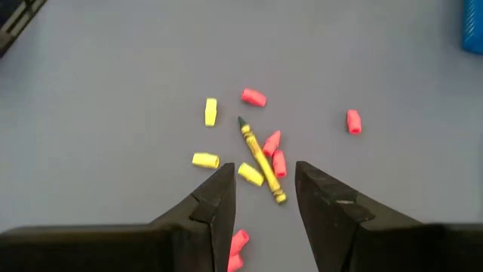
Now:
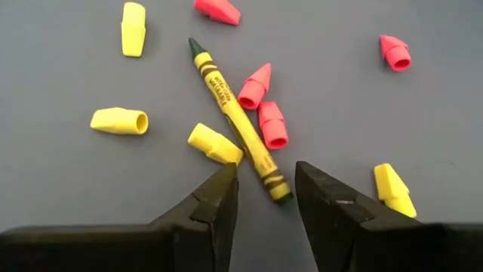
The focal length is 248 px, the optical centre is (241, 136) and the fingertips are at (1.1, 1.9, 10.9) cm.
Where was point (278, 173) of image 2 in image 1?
[280, 189]
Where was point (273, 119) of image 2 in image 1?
[279, 161]
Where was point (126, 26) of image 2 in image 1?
[207, 111]
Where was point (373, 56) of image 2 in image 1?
[340, 124]
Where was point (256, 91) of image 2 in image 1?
[272, 147]
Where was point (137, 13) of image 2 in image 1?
[213, 104]
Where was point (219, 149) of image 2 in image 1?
[252, 177]
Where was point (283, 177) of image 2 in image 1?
[283, 191]
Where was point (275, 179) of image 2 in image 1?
[279, 192]
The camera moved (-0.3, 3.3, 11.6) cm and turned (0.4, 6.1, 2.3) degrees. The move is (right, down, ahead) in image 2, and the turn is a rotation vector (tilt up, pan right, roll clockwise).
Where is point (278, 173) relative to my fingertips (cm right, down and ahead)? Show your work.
Match in image 1: (280, 189)
Lens distortion: small
Without the rotation = (280, 189) rotated by (-0.4, -6.1, -2.3) degrees = (255, 189)
Parallax in x = 255 - 278 = -23 px
Pixels from centre = 255 - 241 = 14 px
Depth = (focal length * move right - pixels from centre * move ahead) / parallax = (248 * (-0.3) - 14 * 11.6) / (-23) = (-74.4 - 162.4) / (-23) = -236.8 / (-23) = 10.3 cm
Right of the camera = (x - centre x) * depth / focal length = (278 - 241) * 10.3 / 248 = 1.5 cm
Down from the camera = (y - centre y) * depth / focal length = (173 - 136) * 10.3 / 248 = 1.5 cm
From the fingertips = (right, down, depth) - fingertips = (1.5, 1.5, 10.3) - (1.1, 1.9, 10.9) = (0.4, -0.4, -0.6) cm
If I closed now, would that point be between the fingertips? yes
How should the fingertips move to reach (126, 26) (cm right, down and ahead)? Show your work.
Match in image 1: (207, 111)
Lens distortion: small
Without the rotation = (207, 111) rotated by (-0.4, -6.1, -2.3) degrees = (179, 114)
Parallax in y = 114 - 26 = 88 px
Pixels from centre = 114 - 136 = -22 px
Depth = (focal length * move down - pixels from centre * move ahead) / parallax = (248 * 3.3 - (-22) * 11.6) / 88 = (818.4 - (-255.2)) / 88 = 1073.6 / 88 = 12.2 cm
Right of the camera ≈ -5.8 cm
Down from the camera ≈ -5.5 cm
From the fingertips = (right, down, depth) - fingertips = (-5.8, -5.5, 12.2) - (1.1, 1.9, 10.9) = (-6.9, -7.4, 1.3) cm
If I closed now, would that point be between the fingertips? no
